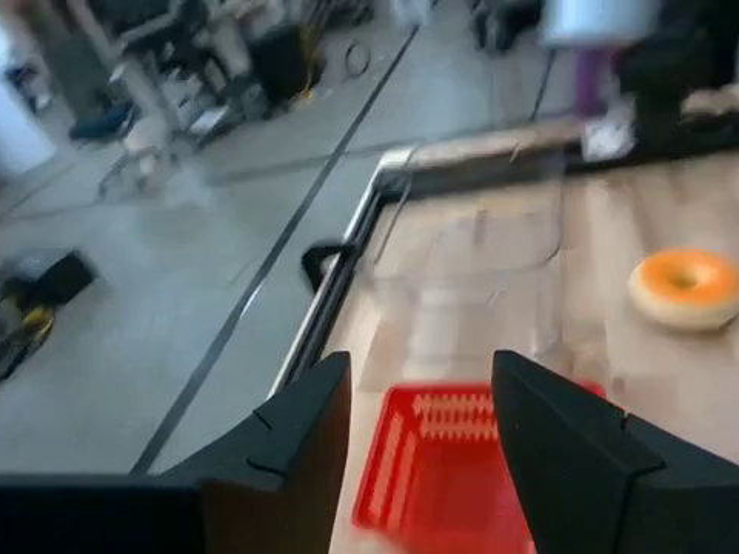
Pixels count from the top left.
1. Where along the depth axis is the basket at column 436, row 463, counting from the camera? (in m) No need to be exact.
0.37
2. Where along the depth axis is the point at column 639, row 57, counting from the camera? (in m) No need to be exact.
0.54
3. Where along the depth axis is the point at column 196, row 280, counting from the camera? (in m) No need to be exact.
2.49
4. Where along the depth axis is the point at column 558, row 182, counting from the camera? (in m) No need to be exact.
0.62
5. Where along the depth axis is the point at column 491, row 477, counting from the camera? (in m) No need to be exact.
0.35
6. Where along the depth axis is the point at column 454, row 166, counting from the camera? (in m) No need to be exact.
0.69
